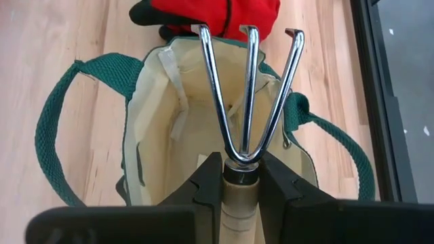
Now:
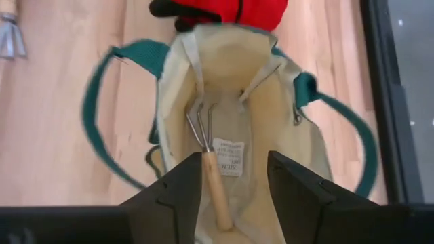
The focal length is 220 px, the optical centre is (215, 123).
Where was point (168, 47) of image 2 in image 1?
[141, 62]
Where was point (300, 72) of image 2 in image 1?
[291, 92]
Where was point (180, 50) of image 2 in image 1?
[156, 65]
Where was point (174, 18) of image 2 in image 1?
[158, 26]
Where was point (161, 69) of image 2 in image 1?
[132, 87]
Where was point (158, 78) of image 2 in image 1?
[128, 98]
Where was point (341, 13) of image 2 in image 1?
[334, 22]
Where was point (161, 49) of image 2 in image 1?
[132, 64]
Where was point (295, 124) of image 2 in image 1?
[285, 147]
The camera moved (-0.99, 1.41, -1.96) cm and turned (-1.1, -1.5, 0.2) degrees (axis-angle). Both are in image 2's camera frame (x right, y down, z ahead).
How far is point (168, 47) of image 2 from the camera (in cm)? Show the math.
Same point in image 1: (141, 62)
Lens distortion: small
With the camera's turn undone = (141, 62) rotated by (1.1, 1.5, -0.2) degrees = (147, 58)
Parallax in x = 147 - 168 = -21 px
Pixels from centre = 147 - 215 = -68 px
Depth = (focal length · move right - pixels from centre · move ahead) / parallax = (220 · (-0.99) - (-68) · (-1.96)) / (-21) = (-217.8 - 133.28) / (-21) = -351.08 / (-21) = 16.7 cm
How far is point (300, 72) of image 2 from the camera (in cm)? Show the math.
Same point in image 1: (291, 92)
Lens distortion: small
With the camera's turn undone = (291, 92) rotated by (1.1, 1.5, -0.2) degrees = (298, 87)
Parallax in y = 87 - 72 = 15 px
Pixels from centre = 87 - 123 = -36 px
Depth = (focal length · move down - pixels from centre · move ahead) / parallax = (220 · 1.41 - (-36) · (-1.96)) / 15 = (310.2 - 70.56) / 15 = 239.64 / 15 = 16.0 cm
